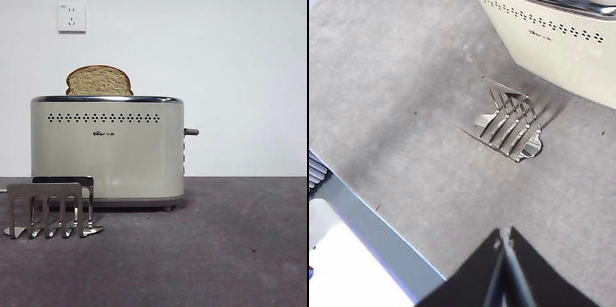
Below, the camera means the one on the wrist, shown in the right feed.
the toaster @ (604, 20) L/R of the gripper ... Right
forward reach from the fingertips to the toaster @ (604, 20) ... 25.3 cm
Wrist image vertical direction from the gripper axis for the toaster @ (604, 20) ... Up
